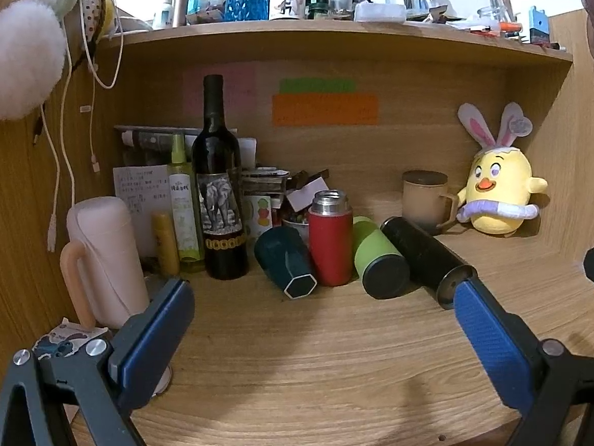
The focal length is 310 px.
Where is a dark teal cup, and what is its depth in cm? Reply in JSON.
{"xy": [286, 263], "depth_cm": 39.5}
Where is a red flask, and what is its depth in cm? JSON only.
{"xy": [330, 242], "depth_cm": 41.0}
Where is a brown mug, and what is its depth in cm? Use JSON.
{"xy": [425, 201], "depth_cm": 56.6}
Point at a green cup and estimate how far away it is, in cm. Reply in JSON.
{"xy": [379, 263], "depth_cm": 37.7}
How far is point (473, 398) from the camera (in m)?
0.21
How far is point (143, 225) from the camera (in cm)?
43.7
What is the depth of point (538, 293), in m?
0.36
